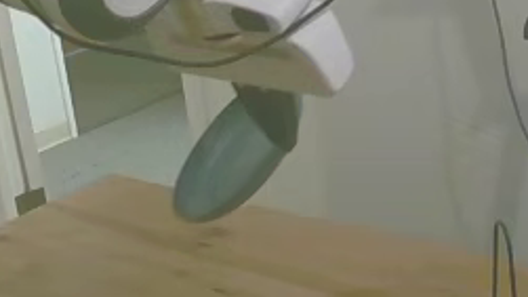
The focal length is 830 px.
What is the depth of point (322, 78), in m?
0.66
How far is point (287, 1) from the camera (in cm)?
62.7
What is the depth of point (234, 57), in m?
0.71
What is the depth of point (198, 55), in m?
0.74
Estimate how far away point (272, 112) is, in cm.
75.5
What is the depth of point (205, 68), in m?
0.75
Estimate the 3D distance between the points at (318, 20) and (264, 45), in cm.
5.6
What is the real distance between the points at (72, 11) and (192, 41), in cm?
18.9
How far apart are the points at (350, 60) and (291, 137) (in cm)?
13.5
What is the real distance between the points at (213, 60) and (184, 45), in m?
0.03
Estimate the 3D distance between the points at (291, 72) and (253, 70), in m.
0.04
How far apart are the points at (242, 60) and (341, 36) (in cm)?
9.2
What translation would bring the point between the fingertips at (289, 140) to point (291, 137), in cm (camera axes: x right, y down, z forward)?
0.1, -0.3, -1.6
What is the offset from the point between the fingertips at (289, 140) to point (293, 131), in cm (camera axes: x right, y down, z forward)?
0.3, -0.9, -1.5
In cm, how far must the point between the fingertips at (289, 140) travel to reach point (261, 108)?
5.5
